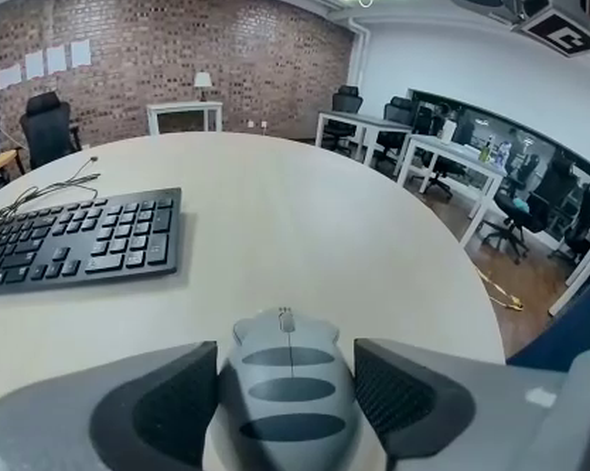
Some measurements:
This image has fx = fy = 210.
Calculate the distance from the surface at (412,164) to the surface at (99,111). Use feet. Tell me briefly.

roughly 15.3 ft

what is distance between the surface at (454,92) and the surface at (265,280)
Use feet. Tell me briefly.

roughly 13.9 ft

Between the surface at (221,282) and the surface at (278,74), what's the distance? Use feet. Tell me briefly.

Looks like 12.5 ft.

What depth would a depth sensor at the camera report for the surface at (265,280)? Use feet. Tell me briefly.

Around 0.6 ft.

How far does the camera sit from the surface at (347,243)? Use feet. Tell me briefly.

0.8 ft.

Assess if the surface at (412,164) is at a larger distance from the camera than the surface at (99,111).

yes

